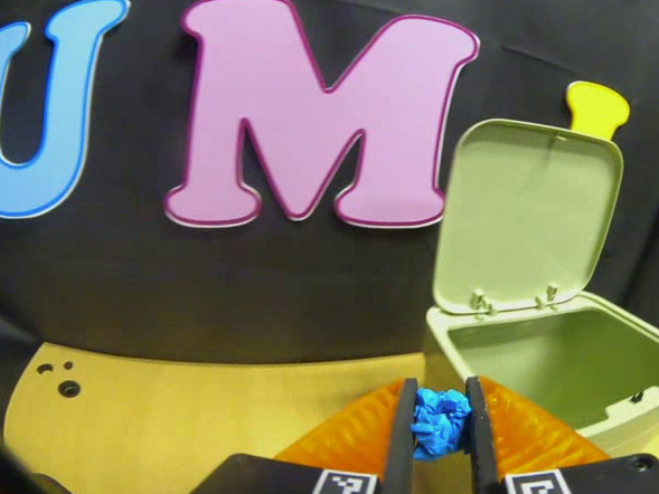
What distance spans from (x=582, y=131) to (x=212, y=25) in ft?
1.823

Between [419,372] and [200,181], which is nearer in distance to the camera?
[200,181]

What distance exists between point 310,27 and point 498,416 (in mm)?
435

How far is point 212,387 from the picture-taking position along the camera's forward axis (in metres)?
0.553

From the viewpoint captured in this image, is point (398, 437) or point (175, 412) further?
point (175, 412)

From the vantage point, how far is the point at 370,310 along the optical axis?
20.53 inches

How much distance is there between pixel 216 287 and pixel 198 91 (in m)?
0.276

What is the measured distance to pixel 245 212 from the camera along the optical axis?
1.395 ft

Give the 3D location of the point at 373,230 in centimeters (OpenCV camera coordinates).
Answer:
(5.6, -2.4, 45.7)

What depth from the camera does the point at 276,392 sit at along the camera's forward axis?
55.0 centimetres

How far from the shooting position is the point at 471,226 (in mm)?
276

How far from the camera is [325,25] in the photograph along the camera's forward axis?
0.343 meters

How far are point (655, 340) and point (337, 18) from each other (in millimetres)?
522

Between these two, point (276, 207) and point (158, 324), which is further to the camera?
point (158, 324)

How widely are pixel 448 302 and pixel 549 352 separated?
0.181m

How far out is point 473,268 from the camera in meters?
0.293

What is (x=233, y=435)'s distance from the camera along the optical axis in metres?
0.452

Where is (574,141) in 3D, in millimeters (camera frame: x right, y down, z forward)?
(209, -106, 246)

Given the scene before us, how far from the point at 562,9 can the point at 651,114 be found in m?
0.304

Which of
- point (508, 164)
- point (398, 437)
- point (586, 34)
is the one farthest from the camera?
point (586, 34)

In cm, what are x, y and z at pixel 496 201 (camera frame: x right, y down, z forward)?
(13.6, -4.2, 26.8)

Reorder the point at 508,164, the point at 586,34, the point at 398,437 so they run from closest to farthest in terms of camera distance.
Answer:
the point at 398,437 → the point at 508,164 → the point at 586,34

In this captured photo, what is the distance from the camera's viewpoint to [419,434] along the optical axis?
107 millimetres
